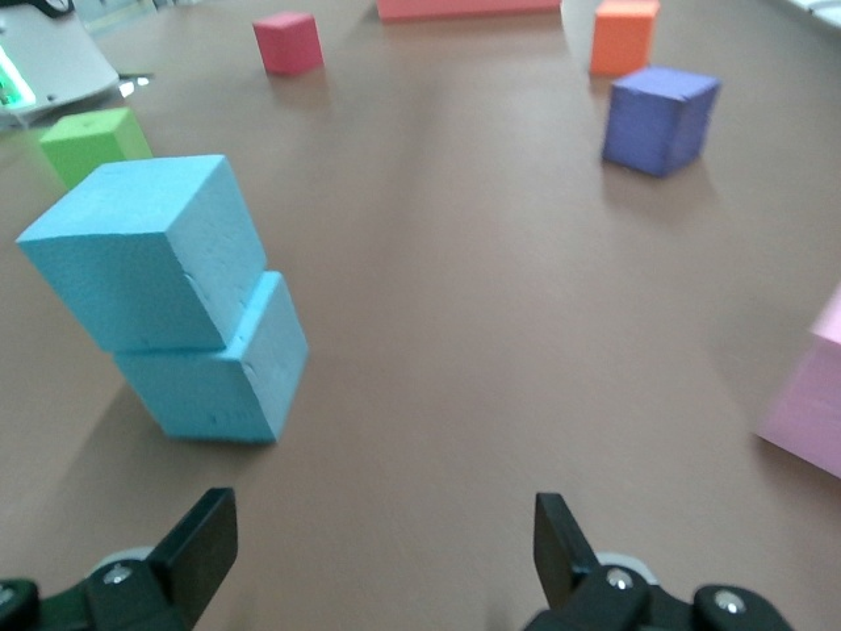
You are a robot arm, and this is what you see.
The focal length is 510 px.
If you counted objects on each side of the photo's vertical midline, which side's count, left or right, would include the table block near [287, 36]? Left.
First claim: the table block near [287, 36] is nearer the camera than the resting block near [150, 250]. Second claim: the resting block near [150, 250] is nearer the camera than the table block near [287, 36]. Which is true, the first claim or the second claim? The second claim.
